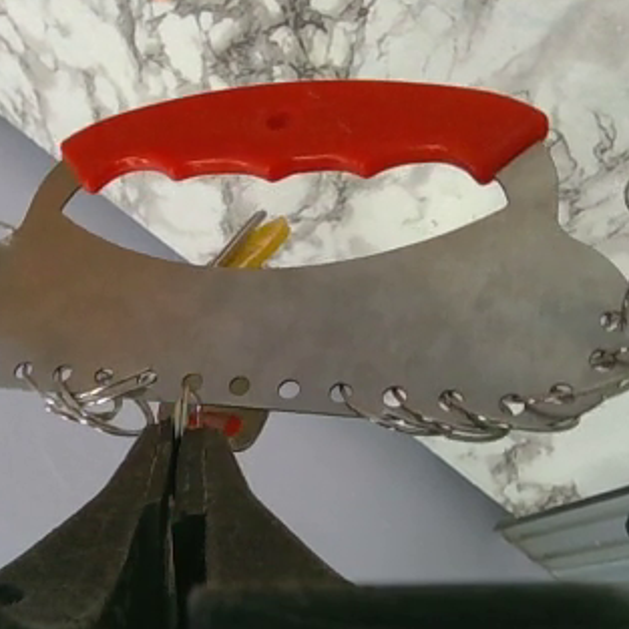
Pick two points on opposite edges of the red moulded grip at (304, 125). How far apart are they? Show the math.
True size ≈ 1.9 cm
Endpoints: (304, 83), (306, 170)
Apparent size = √((306 - 304)² + (170 - 83)²) = 87 px
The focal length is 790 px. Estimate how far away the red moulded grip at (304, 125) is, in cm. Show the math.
Depth = focal length × true size / apparent size = 790 × 1.9 / 87 = 17.3 cm
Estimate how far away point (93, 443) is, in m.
0.755
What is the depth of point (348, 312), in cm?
15.6
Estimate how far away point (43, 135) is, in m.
0.786
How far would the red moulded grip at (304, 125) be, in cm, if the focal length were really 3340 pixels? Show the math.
Depth = focal length × true size / apparent size = 3340 × 1.9 / 87 = 72.9 cm
